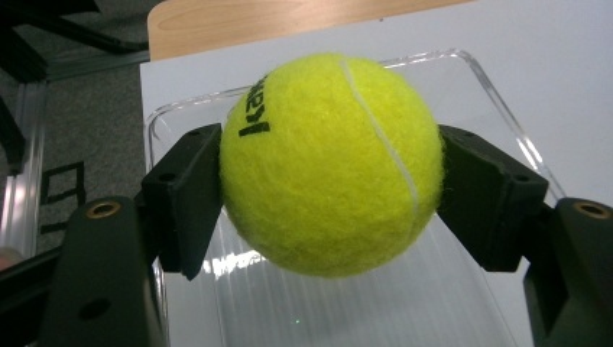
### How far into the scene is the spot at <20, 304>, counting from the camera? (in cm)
6.2 cm

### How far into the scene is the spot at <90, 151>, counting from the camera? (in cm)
99.5 cm

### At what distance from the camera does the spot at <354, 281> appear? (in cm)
17.6 cm

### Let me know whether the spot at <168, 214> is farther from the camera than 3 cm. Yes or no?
yes

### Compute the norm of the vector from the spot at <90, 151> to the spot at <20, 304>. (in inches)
44.6 in

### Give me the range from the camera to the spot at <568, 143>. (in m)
0.218 m

